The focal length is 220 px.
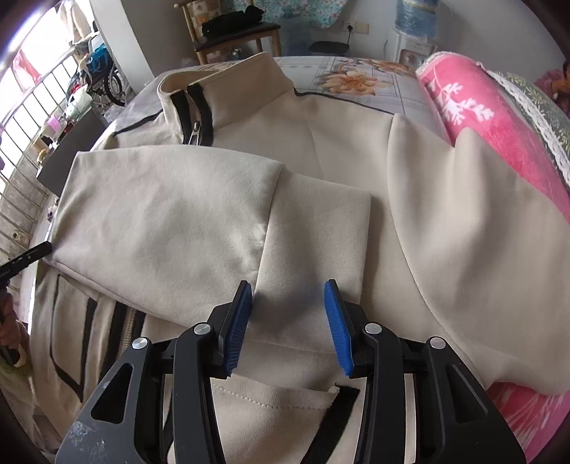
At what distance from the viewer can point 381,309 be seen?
0.381ft

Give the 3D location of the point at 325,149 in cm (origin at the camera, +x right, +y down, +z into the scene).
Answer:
(3.1, -7.5, 18.2)

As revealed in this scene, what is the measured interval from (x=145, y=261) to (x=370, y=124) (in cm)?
22.4

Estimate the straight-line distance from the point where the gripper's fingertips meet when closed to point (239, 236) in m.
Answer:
0.048

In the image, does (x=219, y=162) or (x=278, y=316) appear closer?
(x=278, y=316)

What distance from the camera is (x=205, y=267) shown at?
12.5 centimetres

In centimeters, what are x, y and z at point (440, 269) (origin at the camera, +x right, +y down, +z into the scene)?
(8.6, 2.0, 10.4)

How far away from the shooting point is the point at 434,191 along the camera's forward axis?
0.442 feet

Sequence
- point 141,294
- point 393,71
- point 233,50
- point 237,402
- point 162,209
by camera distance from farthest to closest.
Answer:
1. point 233,50
2. point 393,71
3. point 162,209
4. point 141,294
5. point 237,402

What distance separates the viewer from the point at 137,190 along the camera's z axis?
0.163 metres

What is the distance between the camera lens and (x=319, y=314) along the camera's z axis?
11.2cm

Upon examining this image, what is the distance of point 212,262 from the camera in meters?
0.126

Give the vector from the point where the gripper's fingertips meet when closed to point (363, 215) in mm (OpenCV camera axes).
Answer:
(46, -49, 6)

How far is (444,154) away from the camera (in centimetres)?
15.1

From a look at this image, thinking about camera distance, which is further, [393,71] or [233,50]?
[233,50]

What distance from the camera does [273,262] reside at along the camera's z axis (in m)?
0.121

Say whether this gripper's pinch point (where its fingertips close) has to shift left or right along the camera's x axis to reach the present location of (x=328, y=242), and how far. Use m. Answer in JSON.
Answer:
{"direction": "right", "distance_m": 0.021}

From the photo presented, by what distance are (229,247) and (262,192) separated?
0.040m

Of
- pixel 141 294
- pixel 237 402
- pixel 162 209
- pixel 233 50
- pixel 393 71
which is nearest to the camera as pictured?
pixel 237 402

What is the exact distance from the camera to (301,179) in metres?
0.144

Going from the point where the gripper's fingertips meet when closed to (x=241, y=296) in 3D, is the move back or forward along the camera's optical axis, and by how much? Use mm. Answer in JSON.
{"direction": "back", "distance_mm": 32}

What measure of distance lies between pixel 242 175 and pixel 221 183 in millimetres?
16

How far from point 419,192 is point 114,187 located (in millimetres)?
287

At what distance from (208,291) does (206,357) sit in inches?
2.30

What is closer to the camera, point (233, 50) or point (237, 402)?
point (237, 402)

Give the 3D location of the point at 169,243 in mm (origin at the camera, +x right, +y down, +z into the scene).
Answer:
(-84, 6, 134)

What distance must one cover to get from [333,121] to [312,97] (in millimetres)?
38
